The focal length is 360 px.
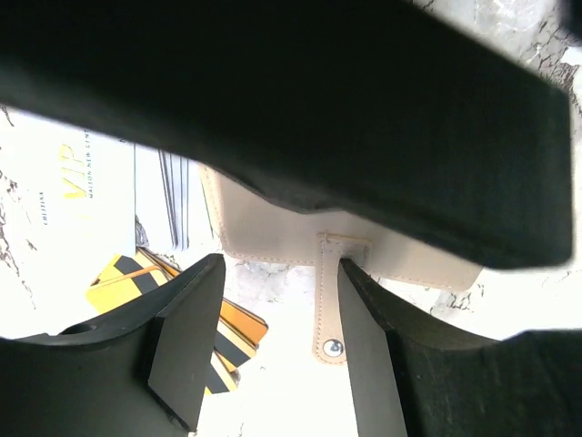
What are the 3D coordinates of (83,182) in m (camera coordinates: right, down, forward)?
(-0.095, -0.018, 0.159)

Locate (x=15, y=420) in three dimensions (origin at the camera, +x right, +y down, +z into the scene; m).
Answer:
(-0.035, 0.025, 0.045)

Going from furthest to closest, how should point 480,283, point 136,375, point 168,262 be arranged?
point 168,262
point 480,283
point 136,375

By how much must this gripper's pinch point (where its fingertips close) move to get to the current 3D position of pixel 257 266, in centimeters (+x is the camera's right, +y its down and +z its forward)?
(-1.0, 0.2, 1.9)

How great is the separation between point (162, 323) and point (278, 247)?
0.077 metres

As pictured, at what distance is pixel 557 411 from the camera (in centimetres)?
3.1

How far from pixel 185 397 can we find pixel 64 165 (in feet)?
0.390

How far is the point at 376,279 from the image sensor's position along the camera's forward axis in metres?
0.157

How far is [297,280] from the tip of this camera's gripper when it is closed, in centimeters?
2.2

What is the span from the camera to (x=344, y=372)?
18.9 centimetres

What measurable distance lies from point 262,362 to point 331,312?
0.055m

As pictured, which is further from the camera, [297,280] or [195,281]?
[297,280]

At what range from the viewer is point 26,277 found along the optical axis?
202mm

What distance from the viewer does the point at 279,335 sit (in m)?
0.186

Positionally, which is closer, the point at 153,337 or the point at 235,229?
the point at 153,337

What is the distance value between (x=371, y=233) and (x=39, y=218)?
0.167 metres

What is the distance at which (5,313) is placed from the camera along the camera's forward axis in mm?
221

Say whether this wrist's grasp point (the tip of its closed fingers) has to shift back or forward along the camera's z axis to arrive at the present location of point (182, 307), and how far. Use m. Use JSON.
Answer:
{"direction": "back", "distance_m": 0.053}

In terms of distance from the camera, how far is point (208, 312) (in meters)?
0.124

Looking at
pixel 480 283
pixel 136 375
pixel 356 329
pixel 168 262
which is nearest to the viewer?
pixel 136 375

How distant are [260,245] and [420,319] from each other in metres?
0.086

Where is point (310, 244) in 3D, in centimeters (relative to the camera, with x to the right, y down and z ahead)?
(0.7, 0.9, 15.0)

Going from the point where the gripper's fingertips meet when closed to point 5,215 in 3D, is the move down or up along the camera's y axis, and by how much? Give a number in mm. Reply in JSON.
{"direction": "up", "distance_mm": 23}

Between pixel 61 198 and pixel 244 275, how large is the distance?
0.314ft

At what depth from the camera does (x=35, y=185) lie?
0.566 ft

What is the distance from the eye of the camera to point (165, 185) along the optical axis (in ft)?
0.504

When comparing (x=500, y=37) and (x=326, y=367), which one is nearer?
(x=500, y=37)
